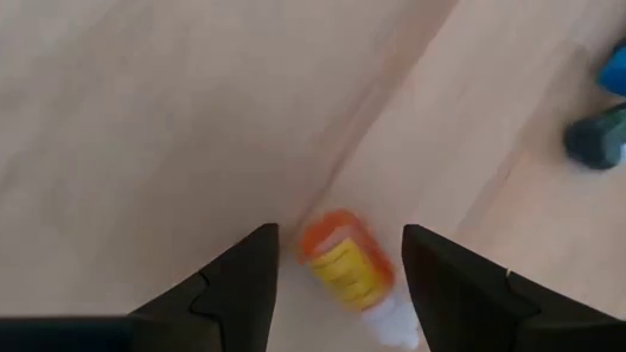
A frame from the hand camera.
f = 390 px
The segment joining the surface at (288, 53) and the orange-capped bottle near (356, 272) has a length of 6 centimetres.
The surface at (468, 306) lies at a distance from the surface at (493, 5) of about 10 centimetres.
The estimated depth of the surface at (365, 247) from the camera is 10 centimetres.
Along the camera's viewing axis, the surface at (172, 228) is 10 centimetres out.
